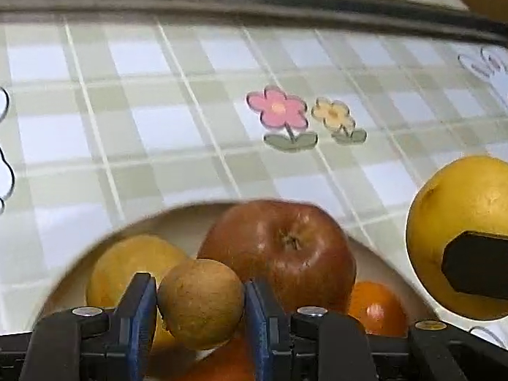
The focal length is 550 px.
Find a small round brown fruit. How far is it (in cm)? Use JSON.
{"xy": [201, 300], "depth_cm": 14.1}
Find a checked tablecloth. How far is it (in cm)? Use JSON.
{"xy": [99, 110], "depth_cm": 30.0}
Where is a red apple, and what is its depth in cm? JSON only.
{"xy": [275, 245], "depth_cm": 19.8}
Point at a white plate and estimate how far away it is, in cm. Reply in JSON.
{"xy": [69, 292], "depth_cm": 19.8}
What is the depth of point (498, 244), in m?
0.136
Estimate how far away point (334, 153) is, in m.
0.326
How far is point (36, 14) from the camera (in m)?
0.340
